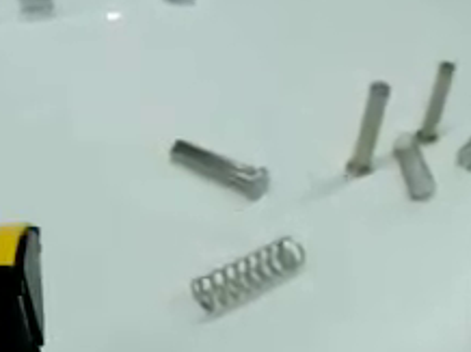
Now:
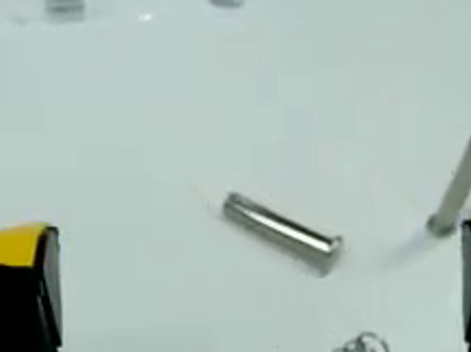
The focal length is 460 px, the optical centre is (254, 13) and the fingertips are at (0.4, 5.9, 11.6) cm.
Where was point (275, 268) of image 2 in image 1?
[212, 195]
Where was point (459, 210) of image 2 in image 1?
[371, 154]
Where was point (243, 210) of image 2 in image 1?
[186, 153]
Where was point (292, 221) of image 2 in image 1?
[226, 159]
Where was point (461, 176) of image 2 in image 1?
[368, 122]
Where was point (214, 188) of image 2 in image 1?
[164, 141]
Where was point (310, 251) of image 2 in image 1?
[239, 182]
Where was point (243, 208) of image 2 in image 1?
[185, 151]
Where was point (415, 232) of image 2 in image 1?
[337, 171]
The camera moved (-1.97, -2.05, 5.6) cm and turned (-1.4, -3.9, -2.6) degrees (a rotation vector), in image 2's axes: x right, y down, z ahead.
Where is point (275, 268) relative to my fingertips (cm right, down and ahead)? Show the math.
Match in image 1: (212, 195)
Lens distortion: too large to triangulate
Depth: about 17.8 cm
Right of the camera: about 0.9 cm
Down from the camera: about 11.1 cm
From the fingertips = (right, down, depth) - fingertips = (0.9, 11.1, 17.8) - (0.4, 5.9, 11.6) = (0.5, 5.2, 6.2) cm
Would the fingertips close on that exact spot? no
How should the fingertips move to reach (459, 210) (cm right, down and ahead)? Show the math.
Match in image 1: (371, 154)
Lens distortion: too large to triangulate
Depth: about 19.8 cm
Right of the camera: about 10.2 cm
Down from the camera: about 9.8 cm
From the fingertips = (right, down, depth) - fingertips = (10.2, 9.8, 19.8) - (0.4, 5.9, 11.6) = (9.8, 3.9, 8.2) cm
Would the fingertips close on that exact spot? no
